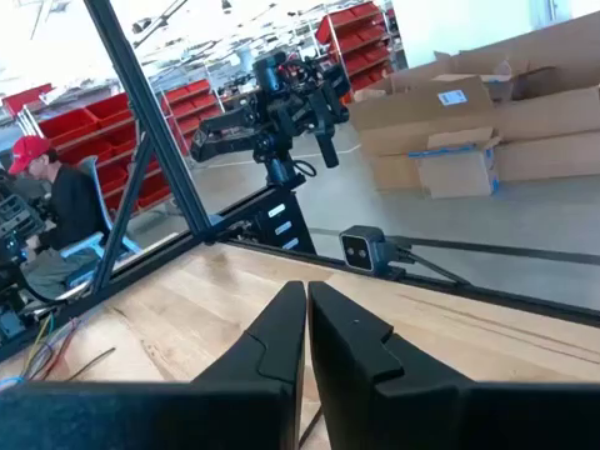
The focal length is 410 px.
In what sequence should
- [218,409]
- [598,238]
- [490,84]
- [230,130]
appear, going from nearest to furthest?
[218,409] → [230,130] → [598,238] → [490,84]

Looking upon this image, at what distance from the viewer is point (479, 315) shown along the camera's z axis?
0.363 m

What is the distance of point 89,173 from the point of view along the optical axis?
2244mm

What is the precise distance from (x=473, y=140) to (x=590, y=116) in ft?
1.802

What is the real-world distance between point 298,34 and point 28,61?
9.309 ft

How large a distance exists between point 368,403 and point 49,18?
15.609 ft

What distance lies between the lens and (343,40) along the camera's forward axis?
402.0cm

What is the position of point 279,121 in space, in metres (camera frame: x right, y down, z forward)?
(-0.045, -0.218, 0.860)

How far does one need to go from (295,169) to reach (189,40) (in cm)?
405.4

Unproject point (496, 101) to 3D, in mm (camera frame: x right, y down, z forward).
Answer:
(1144, -719, 2446)

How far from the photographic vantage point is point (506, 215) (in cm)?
217.5

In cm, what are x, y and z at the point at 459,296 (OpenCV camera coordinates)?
(15.1, 6.9, 39.5)

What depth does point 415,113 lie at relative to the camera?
2676 mm

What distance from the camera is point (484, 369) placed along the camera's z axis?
12.11 inches

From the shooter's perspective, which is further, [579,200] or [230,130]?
[579,200]

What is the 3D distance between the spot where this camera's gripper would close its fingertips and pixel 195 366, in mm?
363

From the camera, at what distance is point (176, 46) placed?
431.5 cm

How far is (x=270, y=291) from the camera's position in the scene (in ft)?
1.725

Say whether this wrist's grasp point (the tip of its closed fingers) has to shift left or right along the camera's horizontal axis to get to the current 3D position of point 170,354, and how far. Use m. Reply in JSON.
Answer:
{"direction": "left", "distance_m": 0.155}

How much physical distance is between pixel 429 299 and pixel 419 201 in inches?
94.00

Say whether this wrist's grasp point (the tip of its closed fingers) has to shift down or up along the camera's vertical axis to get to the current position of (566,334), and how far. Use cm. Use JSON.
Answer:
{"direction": "down", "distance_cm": 6.2}

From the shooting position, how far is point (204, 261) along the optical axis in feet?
2.310

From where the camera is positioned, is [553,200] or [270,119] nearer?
[270,119]

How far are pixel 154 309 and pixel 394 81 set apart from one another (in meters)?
2.827

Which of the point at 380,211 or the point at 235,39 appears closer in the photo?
the point at 380,211

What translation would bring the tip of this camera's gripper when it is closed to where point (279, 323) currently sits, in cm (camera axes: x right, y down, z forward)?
(-0.6, -0.2, -3.3)

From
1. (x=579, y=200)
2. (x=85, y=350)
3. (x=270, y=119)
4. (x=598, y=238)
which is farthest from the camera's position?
(x=579, y=200)
